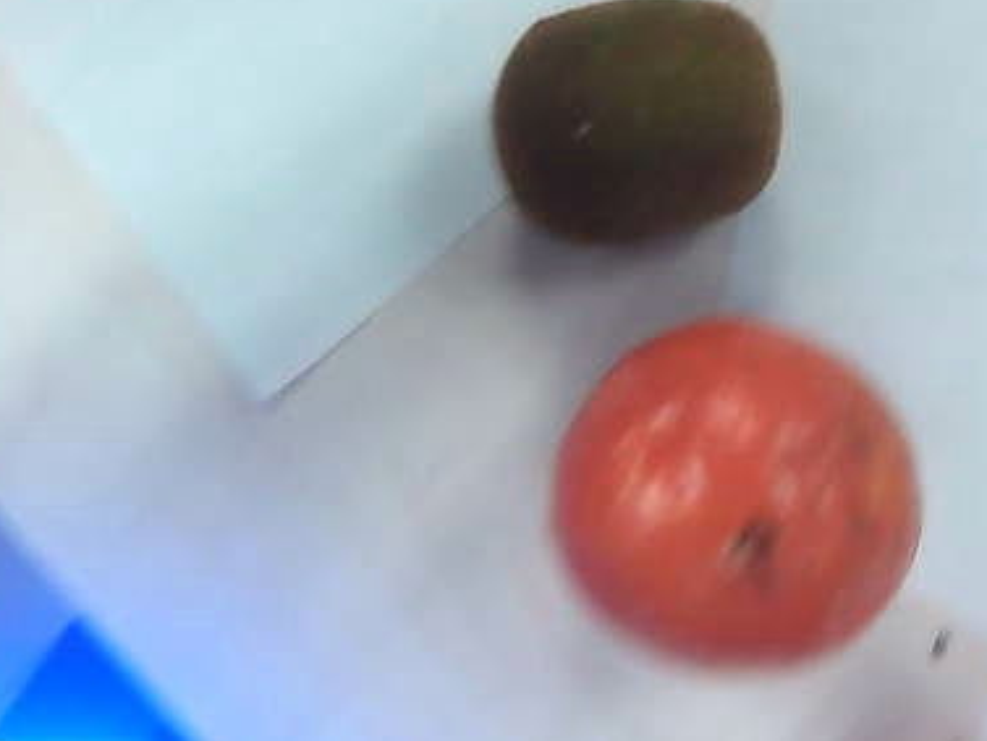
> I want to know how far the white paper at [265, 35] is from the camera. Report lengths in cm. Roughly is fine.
around 36 centimetres
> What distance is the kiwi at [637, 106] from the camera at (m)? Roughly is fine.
around 0.28 metres
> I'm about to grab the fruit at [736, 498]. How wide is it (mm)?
around 73 millimetres
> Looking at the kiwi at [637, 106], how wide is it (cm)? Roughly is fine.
around 7 centimetres
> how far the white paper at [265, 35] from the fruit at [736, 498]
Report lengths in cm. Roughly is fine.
around 21 centimetres
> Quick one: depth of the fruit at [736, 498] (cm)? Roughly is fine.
around 23 centimetres
